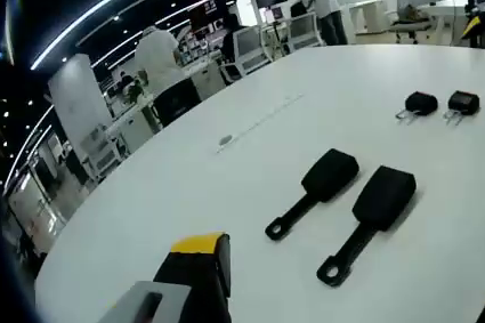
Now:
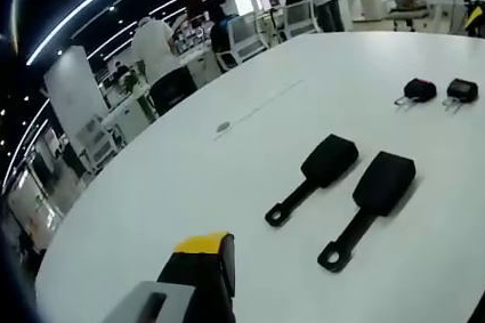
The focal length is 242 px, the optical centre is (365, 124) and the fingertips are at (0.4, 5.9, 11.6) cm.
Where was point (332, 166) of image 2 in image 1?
[333, 180]
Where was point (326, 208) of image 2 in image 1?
[326, 222]
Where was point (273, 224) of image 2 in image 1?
[273, 237]
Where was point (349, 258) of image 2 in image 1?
[348, 272]
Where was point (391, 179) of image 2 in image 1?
[391, 194]
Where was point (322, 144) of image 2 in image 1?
[322, 158]
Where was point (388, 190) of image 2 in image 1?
[388, 204]
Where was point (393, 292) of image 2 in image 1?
[392, 307]
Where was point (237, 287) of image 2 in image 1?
[232, 288]
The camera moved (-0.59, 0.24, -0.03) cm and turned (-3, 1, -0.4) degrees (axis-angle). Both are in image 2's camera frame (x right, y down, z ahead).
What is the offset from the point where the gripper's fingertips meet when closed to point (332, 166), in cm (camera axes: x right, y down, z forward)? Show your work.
Same point in image 1: (333, 180)
Lens distortion: small
Corrected for the turn = (333, 180) rotated by (3, -1, 0.4) degrees = (329, 167)
Disparity in x = 329 - 332 = -3 px, too small to triangulate
Depth ≈ 31.3 cm
Right of the camera = (x - centre x) · depth / focal length = (332 - 365) · 31.3 / 242 = -4.3 cm
Down from the camera = (y - centre y) · depth / focal length = (166 - 124) · 31.3 / 242 = 5.4 cm
Offset = (right, down, depth) - fingertips = (-4.3, 5.4, 31.3) - (0.4, 5.9, 11.6) = (-4.7, -0.5, 19.7) cm
Between the fingers? no
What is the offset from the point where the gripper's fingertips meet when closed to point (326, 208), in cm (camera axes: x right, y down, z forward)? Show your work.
Same point in image 1: (326, 222)
Lens distortion: small
Corrected for the turn = (326, 222) rotated by (3, -1, 0.4) degrees = (322, 208)
Disparity in x = 322 - 326 = -4 px, too small to triangulate
Depth ≈ 28.2 cm
Right of the camera ≈ -4.7 cm
Down from the camera ≈ 10.2 cm
Offset = (right, down, depth) - fingertips = (-4.7, 10.2, 28.2) - (0.4, 5.9, 11.6) = (-5.1, 4.3, 16.6) cm
Between the fingers? no
